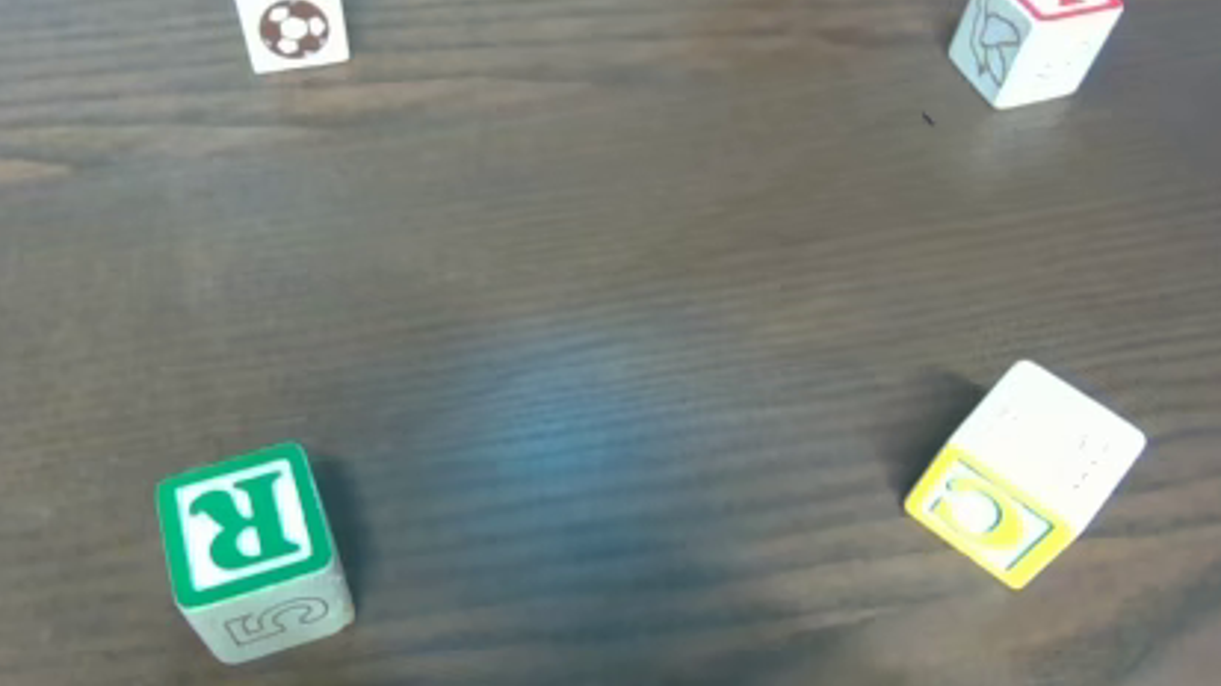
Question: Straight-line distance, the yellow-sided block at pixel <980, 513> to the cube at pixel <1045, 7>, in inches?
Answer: That's roughly 6.4 in.

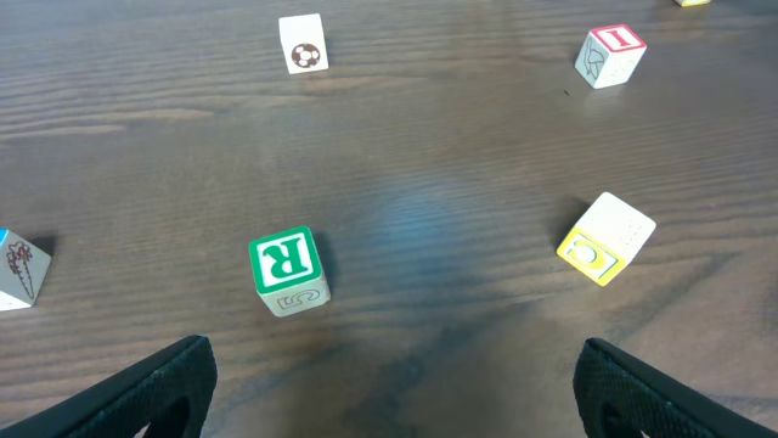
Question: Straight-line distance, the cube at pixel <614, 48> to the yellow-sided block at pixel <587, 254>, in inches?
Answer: That's roughly 6.4 in.

